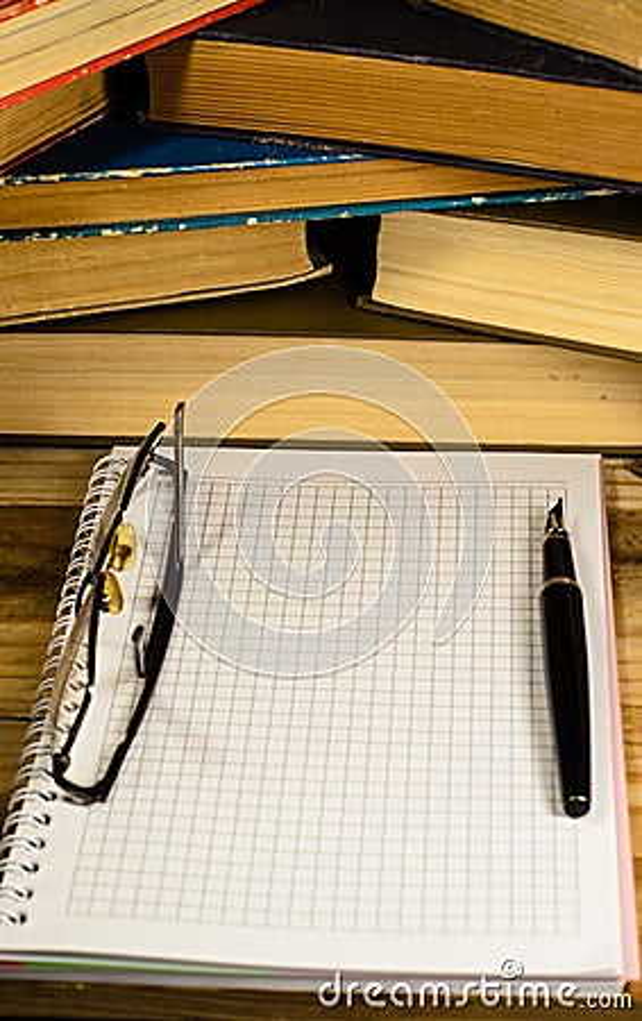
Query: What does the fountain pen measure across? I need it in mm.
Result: I'd put it at 11 mm.
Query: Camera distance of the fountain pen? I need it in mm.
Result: 729 mm or so.
